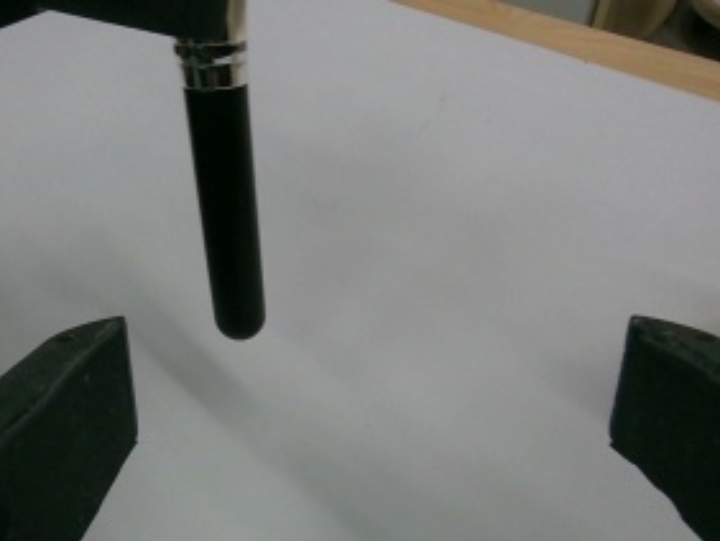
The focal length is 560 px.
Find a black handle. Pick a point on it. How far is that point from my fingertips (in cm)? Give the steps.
Where the fingertips would meet: pixel (369, 338), depth ≈ 11.2 cm
Black handle: pixel (220, 121), depth ≈ 13.4 cm
Ahead = object depth - fingertip depth = 13.4 - 11.2 = 2.2 cm
Right of the fingertips ≈ -3.4 cm
Down from the fingertips ≈ -5.1 cm
Total distance = √(ahead² + right² + down²) = √(2.2² + (-3.4)² + (-5.1)²) = 6.5 cm
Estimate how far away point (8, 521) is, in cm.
6.1
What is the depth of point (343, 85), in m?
0.37
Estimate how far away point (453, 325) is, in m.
0.23
